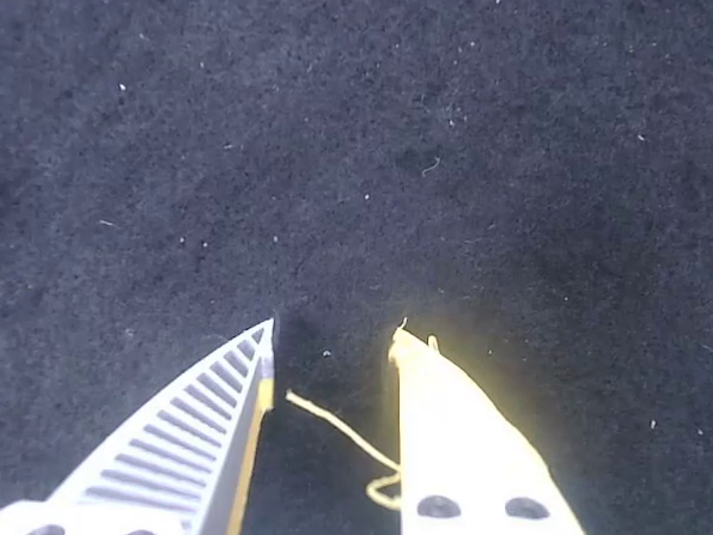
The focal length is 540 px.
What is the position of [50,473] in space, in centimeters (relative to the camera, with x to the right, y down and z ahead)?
(-6.9, 4.7, 12.2)

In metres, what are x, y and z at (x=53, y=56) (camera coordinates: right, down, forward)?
(-0.071, -0.050, 0.126)

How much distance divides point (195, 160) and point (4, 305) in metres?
0.054

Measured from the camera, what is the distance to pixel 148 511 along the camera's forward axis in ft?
0.242

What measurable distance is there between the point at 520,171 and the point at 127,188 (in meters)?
0.098

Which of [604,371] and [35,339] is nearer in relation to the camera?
[35,339]

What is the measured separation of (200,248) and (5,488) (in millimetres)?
69

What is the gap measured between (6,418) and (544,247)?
0.135m

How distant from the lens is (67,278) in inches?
4.88

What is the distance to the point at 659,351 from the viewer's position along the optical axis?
0.146m

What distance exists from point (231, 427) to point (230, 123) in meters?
0.073

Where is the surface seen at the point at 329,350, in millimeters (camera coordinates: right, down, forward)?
(-7, 20, 132)

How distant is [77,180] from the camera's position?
12.5 centimetres

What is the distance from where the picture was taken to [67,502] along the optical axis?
0.075 metres

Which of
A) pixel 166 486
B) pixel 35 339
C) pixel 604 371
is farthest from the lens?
pixel 604 371

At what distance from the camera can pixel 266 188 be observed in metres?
0.131

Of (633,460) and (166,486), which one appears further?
(633,460)

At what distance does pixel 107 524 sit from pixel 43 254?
0.249 feet

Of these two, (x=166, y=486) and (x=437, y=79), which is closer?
(x=166, y=486)

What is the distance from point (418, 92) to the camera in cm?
13.8

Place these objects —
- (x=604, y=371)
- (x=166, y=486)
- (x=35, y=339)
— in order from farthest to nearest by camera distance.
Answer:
1. (x=604, y=371)
2. (x=35, y=339)
3. (x=166, y=486)

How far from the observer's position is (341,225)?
13.4 cm

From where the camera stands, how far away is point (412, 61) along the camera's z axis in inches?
5.44
